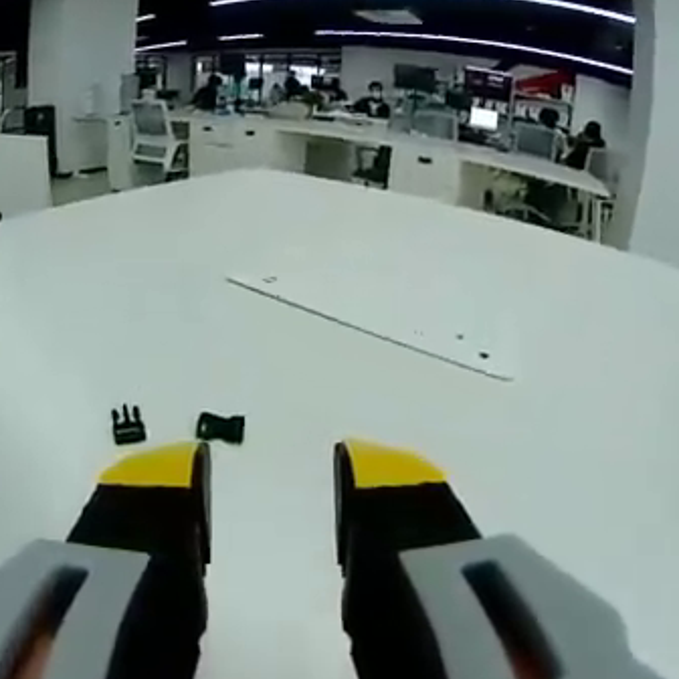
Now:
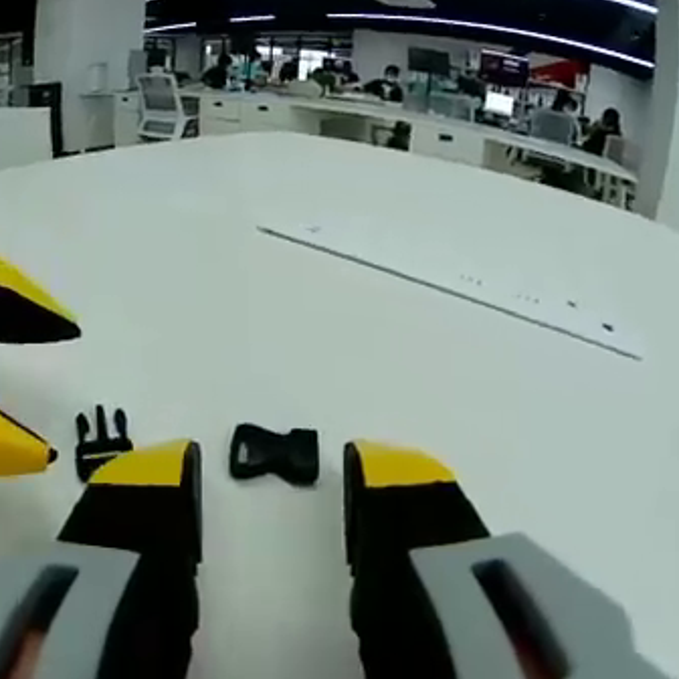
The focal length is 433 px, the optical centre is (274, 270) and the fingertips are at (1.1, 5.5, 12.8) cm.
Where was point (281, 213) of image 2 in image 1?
[248, 261]
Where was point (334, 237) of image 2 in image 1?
[287, 288]
